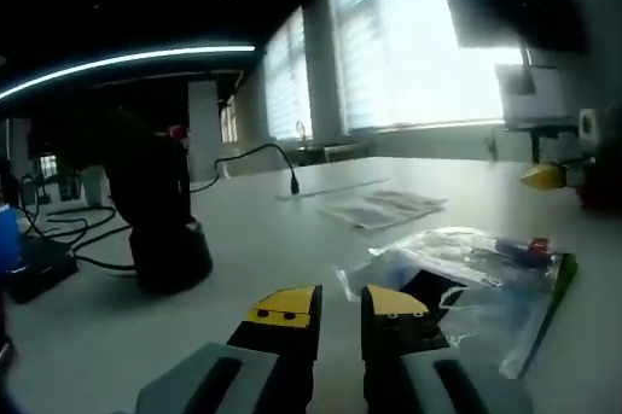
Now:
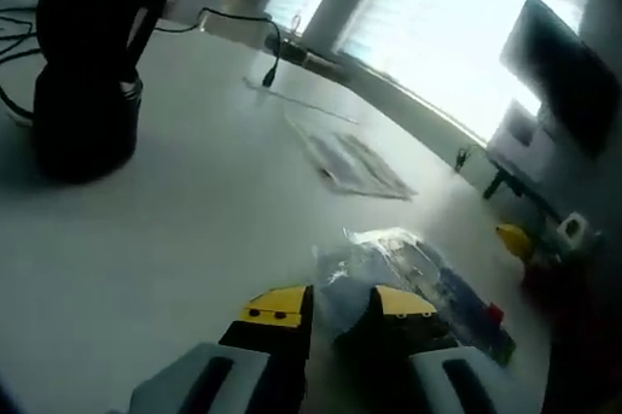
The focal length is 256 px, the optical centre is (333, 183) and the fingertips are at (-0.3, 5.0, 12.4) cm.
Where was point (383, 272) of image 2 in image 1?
[411, 262]
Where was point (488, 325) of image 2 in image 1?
[534, 259]
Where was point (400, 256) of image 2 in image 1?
[428, 248]
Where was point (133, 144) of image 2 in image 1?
[210, 260]
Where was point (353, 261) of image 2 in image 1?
[376, 268]
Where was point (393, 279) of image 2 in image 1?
[422, 264]
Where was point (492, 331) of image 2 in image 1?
[541, 261]
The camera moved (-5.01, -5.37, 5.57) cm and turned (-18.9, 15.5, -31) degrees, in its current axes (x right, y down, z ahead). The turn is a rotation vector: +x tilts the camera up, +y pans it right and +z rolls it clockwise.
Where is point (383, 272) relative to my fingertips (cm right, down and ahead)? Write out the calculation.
In image 1: (411, 262)
Lens distortion: small
With the camera's turn undone = (411, 262) rotated by (18.9, -15.5, 31) degrees = (314, 186)
Shift in y = 186 - 272 = -86 px
Pixels from centre = 186 - 183 = 3 px
Depth = (focal length · move down - pixels from centre · move ahead) / shift = (256 · (-5.37) - 3 · 5.57) / (-86) = (-1374.72 - 16.71) / (-86) = -1391.43 / (-86) = 16.2 cm
Right of the camera ≈ 3.3 cm
Down from the camera ≈ 5.9 cm
From the fingertips = (right, down, depth) - fingertips = (3.3, 5.9, 16.2) - (-0.3, 5.0, 12.4) = (3.6, 0.9, 3.8) cm
Would closing now pinch that exact spot? no
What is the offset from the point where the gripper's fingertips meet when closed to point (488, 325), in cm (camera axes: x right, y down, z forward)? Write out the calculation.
In image 1: (534, 259)
Lens distortion: large, but it has little effect on this depth
With the camera's turn undone = (534, 259) rotated by (18.9, -15.5, 31) degrees = (399, 229)
Shift in y = 229 - 325 = -96 px
Pixels from centre = 229 - 183 = 46 px
Depth = (focal length · move down - pixels from centre · move ahead) / shift = (256 · (-5.37) - 46 · 5.57) / (-96) = (-1374.72 - 256.22) / (-96) = -1630.94 / (-96) = 17.0 cm
Right of the camera ≈ 13.7 cm
Down from the camera ≈ 12.6 cm
From the fingertips = (right, down, depth) - fingertips = (13.7, 12.6, 17.0) - (-0.3, 5.0, 12.4) = (14.0, 7.6, 4.6) cm
Would closing now pinch that exact spot? no
